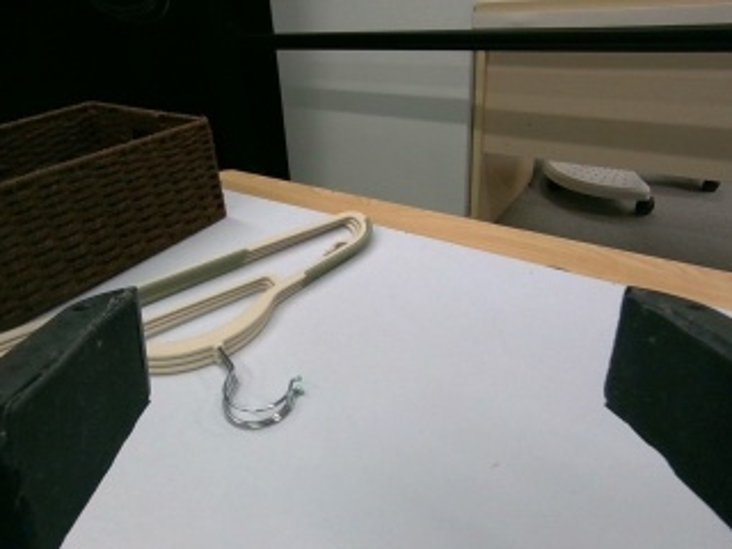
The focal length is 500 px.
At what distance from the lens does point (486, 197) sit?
5.608ft

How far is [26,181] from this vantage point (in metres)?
0.401

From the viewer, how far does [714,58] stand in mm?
1169

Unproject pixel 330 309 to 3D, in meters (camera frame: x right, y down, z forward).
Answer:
(-0.031, 0.030, 0.423)

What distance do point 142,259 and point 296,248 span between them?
16.4cm

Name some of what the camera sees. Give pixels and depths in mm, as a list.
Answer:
- dark brown woven wicker basket [19,216]: 403 mm
- white-covered wooden table [476,378]: 345 mm
- silver metal hook [234,412]: 329 mm

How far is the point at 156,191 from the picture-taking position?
1.661ft

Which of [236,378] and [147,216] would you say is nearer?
[236,378]

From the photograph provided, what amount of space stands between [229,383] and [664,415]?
0.305 metres

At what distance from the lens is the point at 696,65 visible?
1.193 m

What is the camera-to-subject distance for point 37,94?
3.134 ft

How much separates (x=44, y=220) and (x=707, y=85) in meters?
1.382

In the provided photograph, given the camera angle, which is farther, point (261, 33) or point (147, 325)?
point (261, 33)

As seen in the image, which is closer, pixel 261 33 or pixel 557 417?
pixel 557 417

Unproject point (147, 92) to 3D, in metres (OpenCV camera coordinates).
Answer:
(-0.539, -0.449, 1.187)

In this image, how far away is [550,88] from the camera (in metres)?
1.389

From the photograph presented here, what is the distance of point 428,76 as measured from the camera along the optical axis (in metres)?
1.500

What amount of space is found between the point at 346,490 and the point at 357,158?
1.548 m
